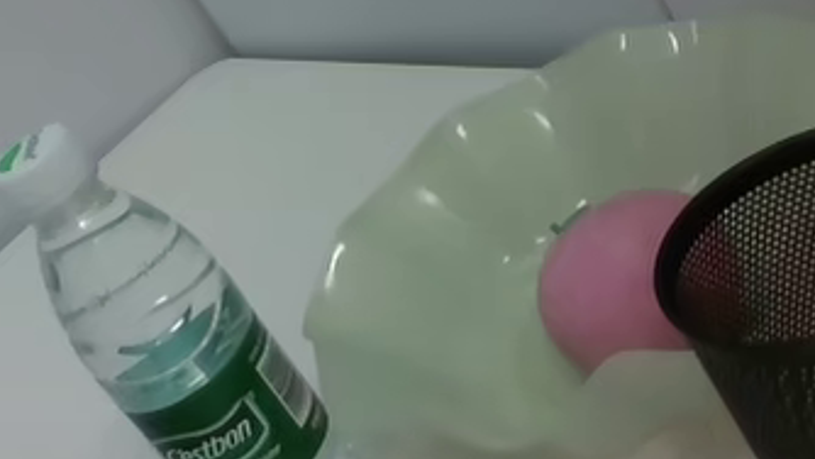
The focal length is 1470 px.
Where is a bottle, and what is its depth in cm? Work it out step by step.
Pixel: (184, 367)
Edges: (103, 388), (238, 287)
Size in pixels = √((238 - 103)² + (388 - 287)²) = 169 px
Real size ≈ 5.9 cm
Depth = focal length × real size / size in pixels = 1470 × 5.9 / 169 = 51.3 cm
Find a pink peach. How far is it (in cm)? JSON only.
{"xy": [611, 281], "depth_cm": 47.6}
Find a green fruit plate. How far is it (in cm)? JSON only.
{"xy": [474, 296], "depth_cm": 57.9}
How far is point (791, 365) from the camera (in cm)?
33.1
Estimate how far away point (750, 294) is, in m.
0.399
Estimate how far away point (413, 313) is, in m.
0.570
